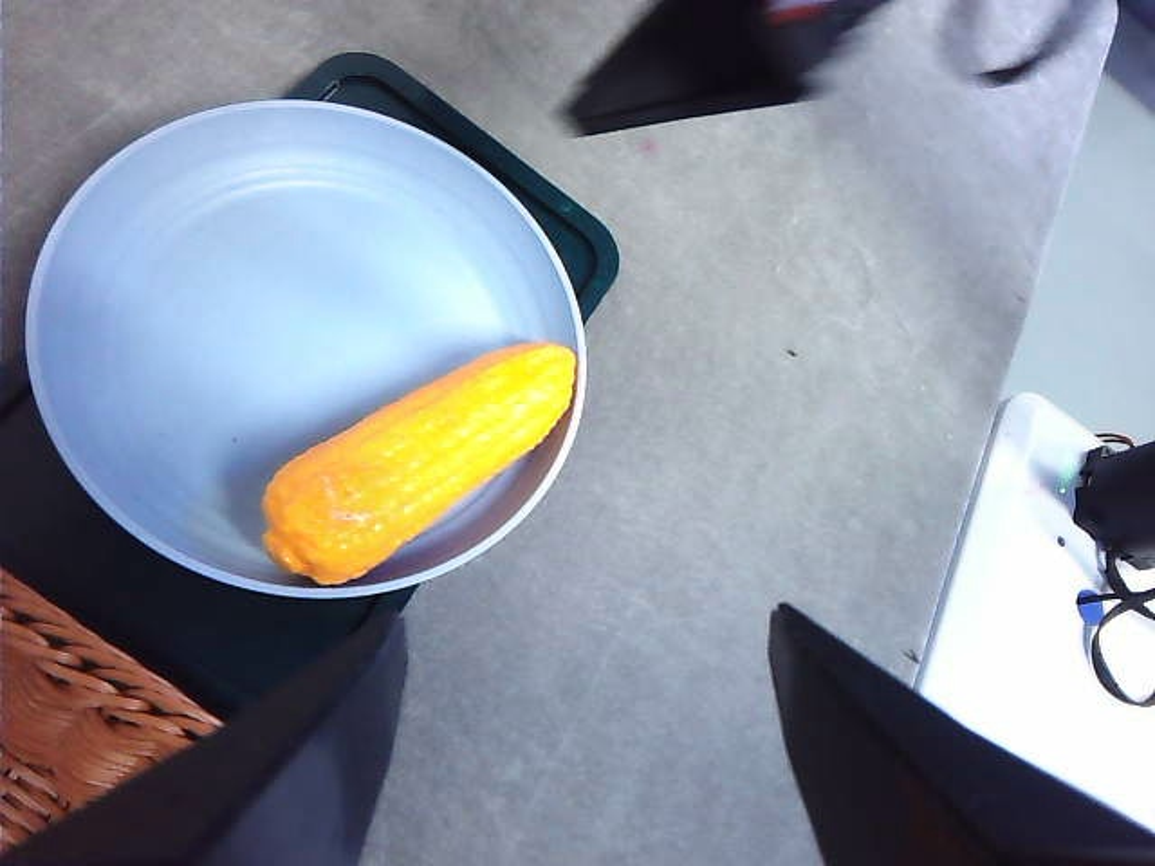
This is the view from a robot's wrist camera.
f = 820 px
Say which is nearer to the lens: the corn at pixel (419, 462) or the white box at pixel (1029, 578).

corn

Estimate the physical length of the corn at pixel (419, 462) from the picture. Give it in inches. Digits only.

5.2

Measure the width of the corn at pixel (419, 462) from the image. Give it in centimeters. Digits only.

4.3

